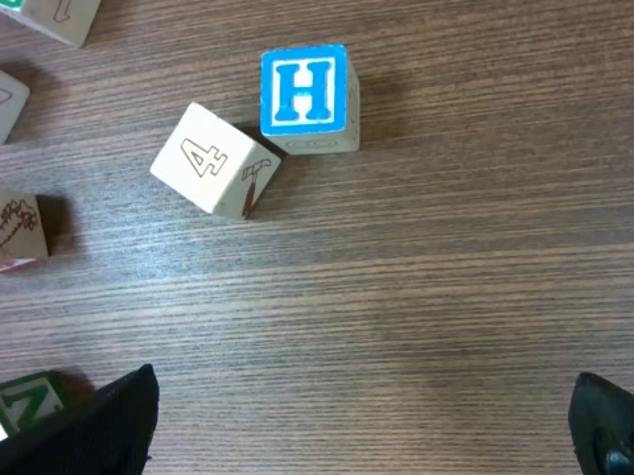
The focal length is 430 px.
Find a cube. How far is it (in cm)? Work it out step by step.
Position in the image: (308, 74)
Edge pixels: (310, 46), (310, 153)
Apparent size = 153 - 46 = 107 px
Physical size: about 3.8 cm
Distance from the camera = focal length * physical size / apparent size = 430 * 3.8 / 107 = 15.3 cm
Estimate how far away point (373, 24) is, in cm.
17.6
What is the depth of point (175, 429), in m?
0.18
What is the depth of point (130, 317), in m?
0.18
